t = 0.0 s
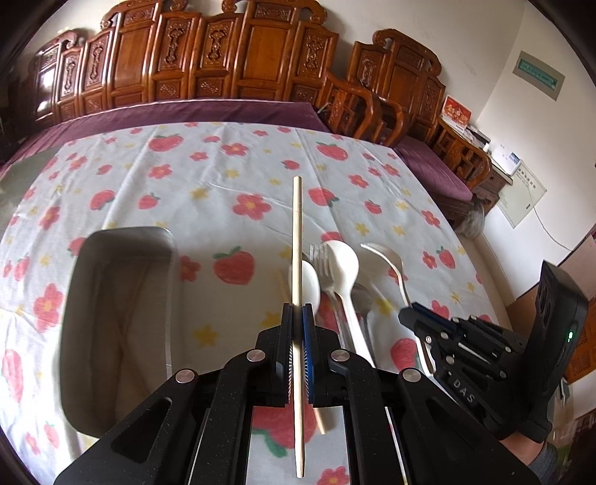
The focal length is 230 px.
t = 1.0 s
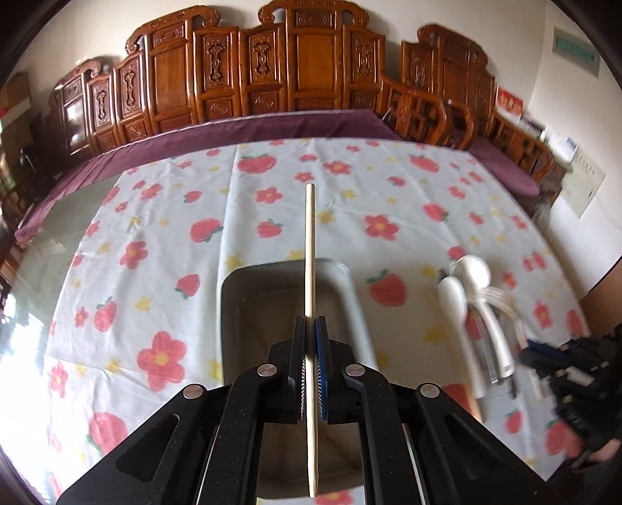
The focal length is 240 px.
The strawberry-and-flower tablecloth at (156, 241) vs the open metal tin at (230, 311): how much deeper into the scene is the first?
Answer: 3.7 inches
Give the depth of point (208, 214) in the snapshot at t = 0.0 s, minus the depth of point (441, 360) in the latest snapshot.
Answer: 3.0 inches
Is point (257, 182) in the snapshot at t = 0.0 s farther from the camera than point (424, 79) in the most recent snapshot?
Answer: no
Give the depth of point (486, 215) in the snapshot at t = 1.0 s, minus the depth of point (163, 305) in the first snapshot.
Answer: 6.9 inches
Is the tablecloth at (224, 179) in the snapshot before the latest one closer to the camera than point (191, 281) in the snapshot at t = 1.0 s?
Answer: no
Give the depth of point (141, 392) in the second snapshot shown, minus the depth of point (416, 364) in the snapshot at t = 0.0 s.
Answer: -2.1 inches
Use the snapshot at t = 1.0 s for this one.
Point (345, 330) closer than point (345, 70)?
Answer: yes
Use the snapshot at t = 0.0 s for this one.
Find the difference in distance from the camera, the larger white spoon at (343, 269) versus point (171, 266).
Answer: 3.7 inches
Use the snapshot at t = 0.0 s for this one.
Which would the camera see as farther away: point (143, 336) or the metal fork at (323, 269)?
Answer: the metal fork at (323, 269)
